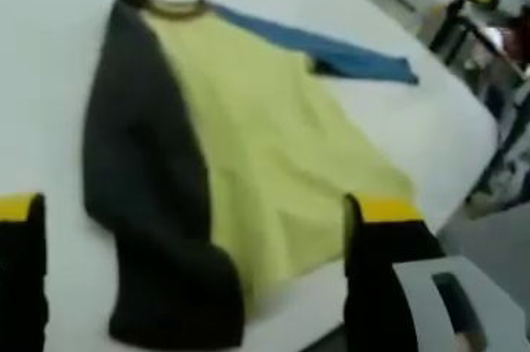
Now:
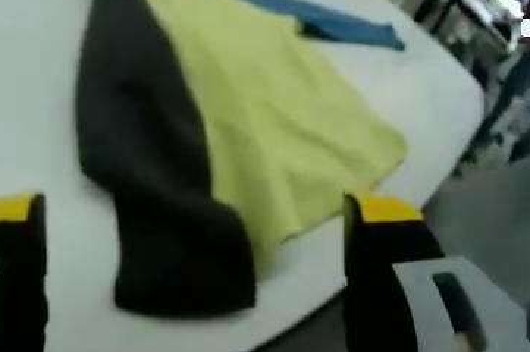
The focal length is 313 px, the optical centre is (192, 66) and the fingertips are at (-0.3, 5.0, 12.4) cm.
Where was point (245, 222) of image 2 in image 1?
[239, 269]
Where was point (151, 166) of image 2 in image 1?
[152, 211]
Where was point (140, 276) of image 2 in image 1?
[135, 314]
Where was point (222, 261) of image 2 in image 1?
[214, 304]
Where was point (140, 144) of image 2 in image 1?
[142, 188]
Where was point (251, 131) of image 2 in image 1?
[253, 176]
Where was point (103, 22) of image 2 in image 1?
[114, 58]
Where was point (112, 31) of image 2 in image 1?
[122, 67]
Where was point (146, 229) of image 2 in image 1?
[143, 270]
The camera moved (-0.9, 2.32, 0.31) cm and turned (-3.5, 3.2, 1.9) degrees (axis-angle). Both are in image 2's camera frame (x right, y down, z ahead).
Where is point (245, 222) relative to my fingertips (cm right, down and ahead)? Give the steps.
Same point in image 1: (239, 269)
Lens distortion: too large to triangulate
Estimated depth ≈ 19.6 cm
Right of the camera ≈ 3.7 cm
Down from the camera ≈ 10.8 cm
Offset = (right, down, depth) - fingertips = (3.7, 10.8, 19.6) - (-0.3, 5.0, 12.4) = (4.0, 5.8, 7.2) cm
Would the fingertips close on that exact spot? no
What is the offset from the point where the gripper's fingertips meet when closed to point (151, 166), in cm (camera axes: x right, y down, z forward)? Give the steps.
Same point in image 1: (152, 211)
Lens distortion: too large to triangulate
Estimated depth ≈ 20.8 cm
Right of the camera ≈ -2.8 cm
Down from the camera ≈ 6.9 cm
Offset = (right, down, depth) - fingertips = (-2.8, 6.9, 20.8) - (-0.3, 5.0, 12.4) = (-2.5, 1.9, 8.4) cm
Would the fingertips close on that exact spot? no
